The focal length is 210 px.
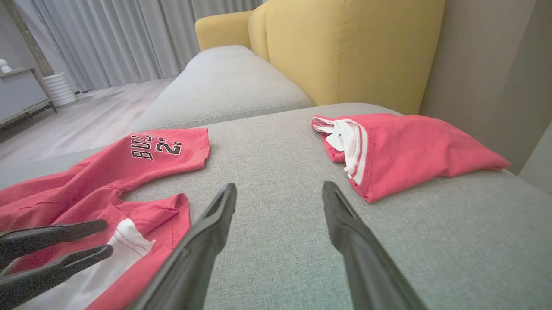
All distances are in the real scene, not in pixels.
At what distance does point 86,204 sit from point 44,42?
4004 mm

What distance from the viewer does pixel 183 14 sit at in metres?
2.924

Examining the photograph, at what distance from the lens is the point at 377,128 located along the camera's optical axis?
0.265 metres

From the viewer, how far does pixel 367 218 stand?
0.664 feet

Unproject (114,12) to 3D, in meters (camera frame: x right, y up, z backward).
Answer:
(-2.200, 2.174, -2.748)

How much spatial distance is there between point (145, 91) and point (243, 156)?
293.7 centimetres

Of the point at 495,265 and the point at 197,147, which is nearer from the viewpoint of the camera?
the point at 495,265

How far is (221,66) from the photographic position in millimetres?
1110

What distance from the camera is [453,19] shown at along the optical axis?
50.4cm

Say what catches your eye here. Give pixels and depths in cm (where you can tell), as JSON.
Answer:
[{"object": "pale wood floor", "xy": [86, 120], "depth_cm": 189.6}, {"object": "white ribbed pot", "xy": [60, 88], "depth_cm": 243.8}, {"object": "low grey cabinet", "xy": [17, 94]}, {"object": "yellow backrest", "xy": [345, 47], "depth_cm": 52.7}]

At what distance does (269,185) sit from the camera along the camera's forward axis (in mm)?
245

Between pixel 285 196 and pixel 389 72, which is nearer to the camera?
pixel 285 196

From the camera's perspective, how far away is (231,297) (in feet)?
0.519

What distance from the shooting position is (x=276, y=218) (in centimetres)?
20.8

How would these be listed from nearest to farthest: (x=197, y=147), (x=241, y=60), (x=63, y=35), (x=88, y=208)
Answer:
(x=88, y=208), (x=197, y=147), (x=241, y=60), (x=63, y=35)

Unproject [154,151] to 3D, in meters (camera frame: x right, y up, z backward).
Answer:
(-0.165, 0.028, -0.284)

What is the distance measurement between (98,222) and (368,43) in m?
0.628

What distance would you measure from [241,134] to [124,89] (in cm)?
340.2
